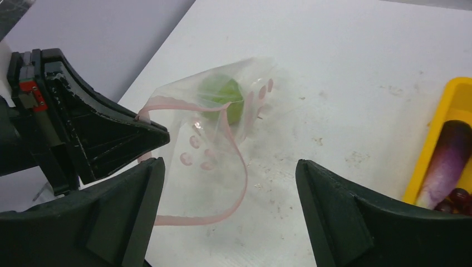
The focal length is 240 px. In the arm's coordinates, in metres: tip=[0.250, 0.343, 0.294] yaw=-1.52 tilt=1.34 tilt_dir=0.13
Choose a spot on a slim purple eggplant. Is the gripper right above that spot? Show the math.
Slim purple eggplant: at (453, 150)
Spot straight below the gripper: (293, 216)
Gap right in the picture ≈ 0.224 m
Gap up in the picture ≈ 0.068 m
Picture right, in the arm's axes = (cos(yaw), sin(yaw)) = (cos(-1.52), sin(-1.52)) = (0.051, -0.999)
Picture up, in the arm's axes = (-sin(yaw), cos(yaw)) = (0.999, 0.051)
Move = gap right × picture right + gap up × picture up = 0.224 × (0.051, -0.999) + 0.068 × (0.999, 0.051) = (0.079, -0.220) m
Target = tip + move = (0.250, 0.343) + (0.079, -0.220) = (0.329, 0.123) m
Length of the move = √(0.079² + (-0.220)²) = 0.234 m
Lined up (within 0.02 m)? 0.234 ≥ 0.02, so no
